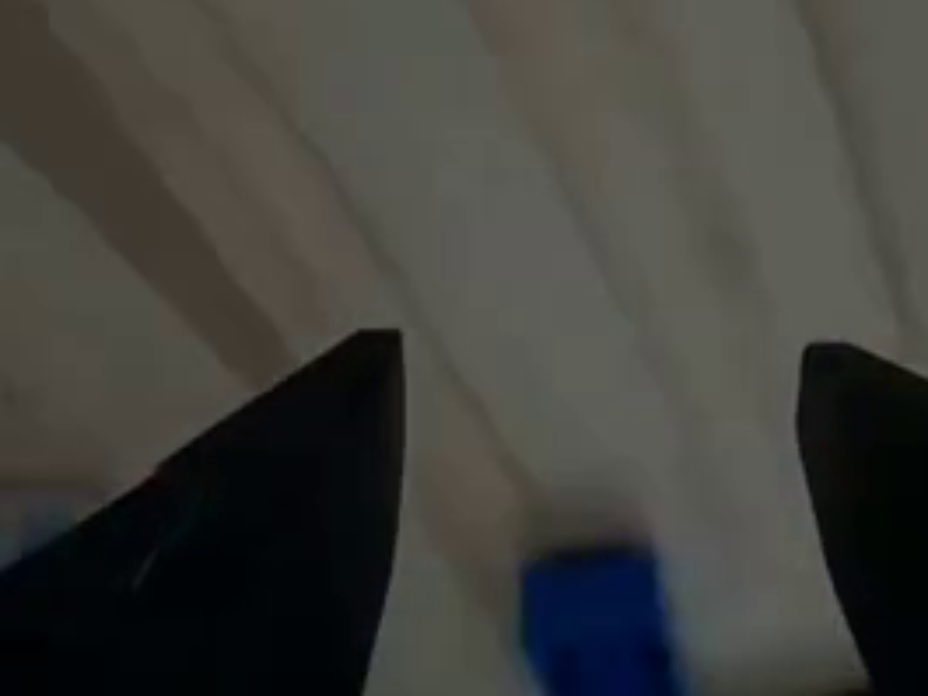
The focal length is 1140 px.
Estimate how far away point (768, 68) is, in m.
0.195
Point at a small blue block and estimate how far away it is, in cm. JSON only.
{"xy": [593, 617], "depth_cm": 25.5}
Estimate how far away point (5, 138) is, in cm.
19.7
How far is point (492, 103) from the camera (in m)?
0.197
